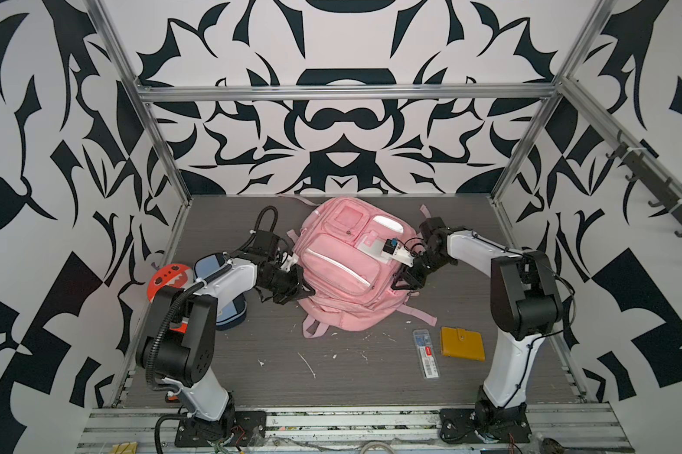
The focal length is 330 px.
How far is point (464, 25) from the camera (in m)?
0.841
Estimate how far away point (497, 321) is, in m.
0.575
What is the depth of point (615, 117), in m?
0.777
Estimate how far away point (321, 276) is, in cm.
90.4
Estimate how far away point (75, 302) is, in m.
0.765
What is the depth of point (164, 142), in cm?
109.4
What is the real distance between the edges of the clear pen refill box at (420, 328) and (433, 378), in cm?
12.5
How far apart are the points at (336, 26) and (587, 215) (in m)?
0.811
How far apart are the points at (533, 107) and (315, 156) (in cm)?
70.8
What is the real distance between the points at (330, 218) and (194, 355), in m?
0.672
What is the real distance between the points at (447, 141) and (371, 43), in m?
0.430
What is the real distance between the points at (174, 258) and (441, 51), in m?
1.015
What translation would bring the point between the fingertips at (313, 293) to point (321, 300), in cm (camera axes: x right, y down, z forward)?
2.1, 1.5, -2.4
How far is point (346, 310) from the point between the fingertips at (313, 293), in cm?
10.0
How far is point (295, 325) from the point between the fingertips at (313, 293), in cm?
11.0
